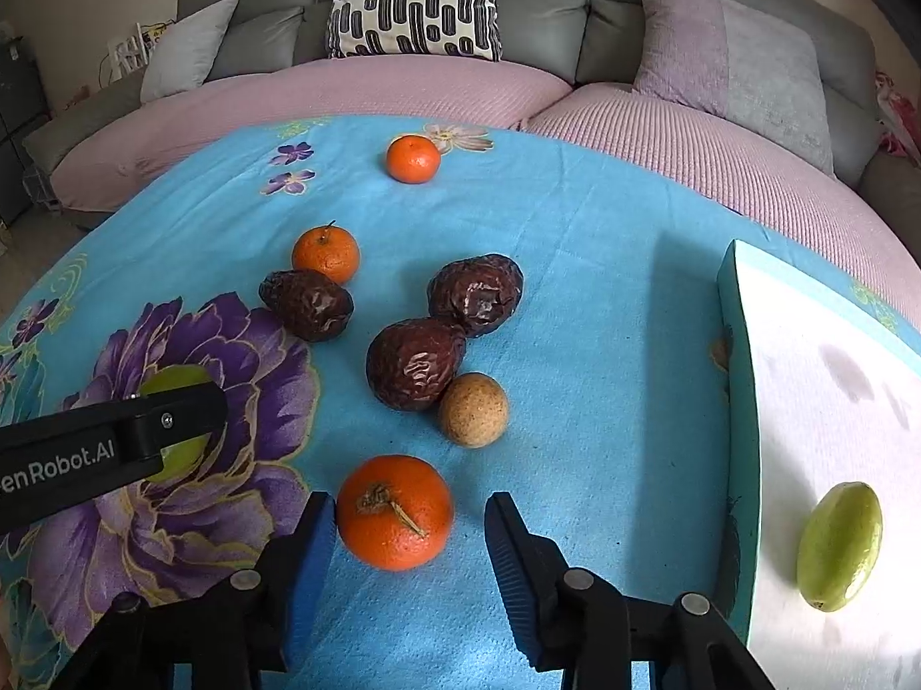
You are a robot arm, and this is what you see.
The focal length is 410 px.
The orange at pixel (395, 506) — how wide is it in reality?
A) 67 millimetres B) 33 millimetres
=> B)
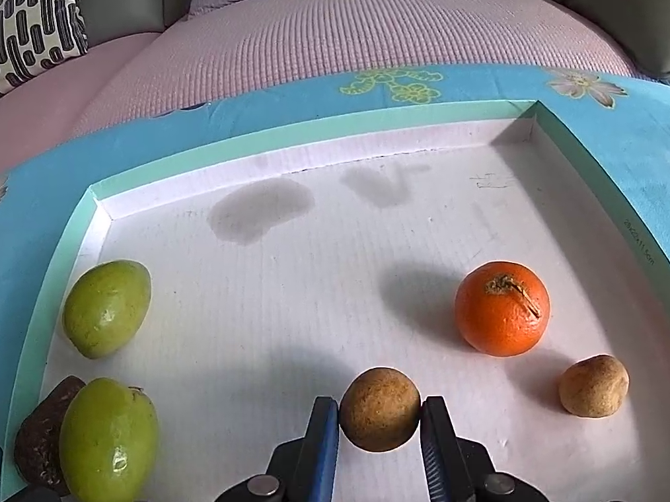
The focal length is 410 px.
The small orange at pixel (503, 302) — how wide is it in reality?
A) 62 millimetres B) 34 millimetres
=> B)
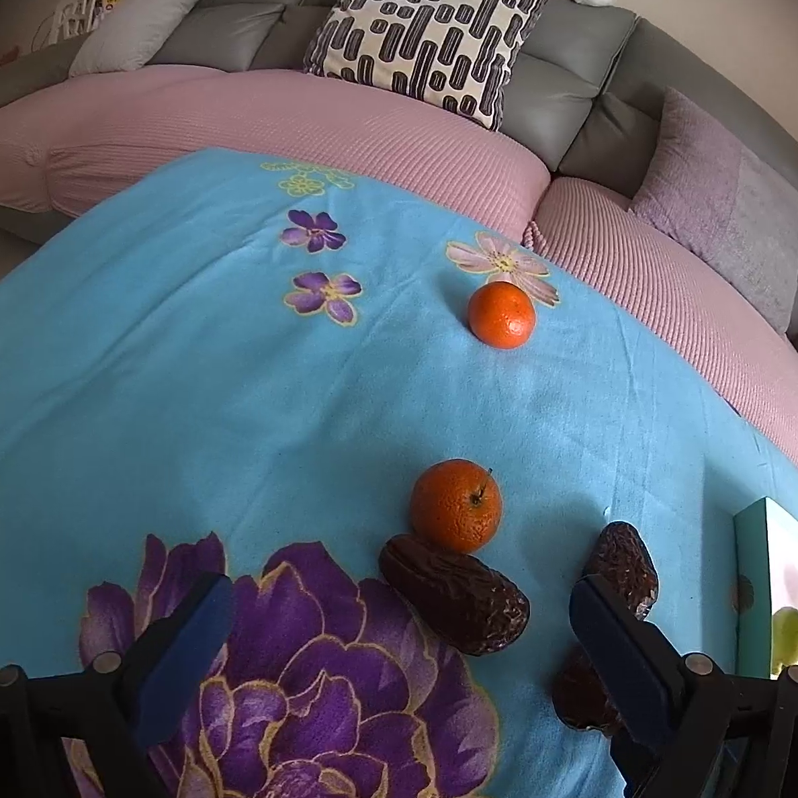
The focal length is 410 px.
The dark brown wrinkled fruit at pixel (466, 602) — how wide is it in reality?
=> 27 millimetres
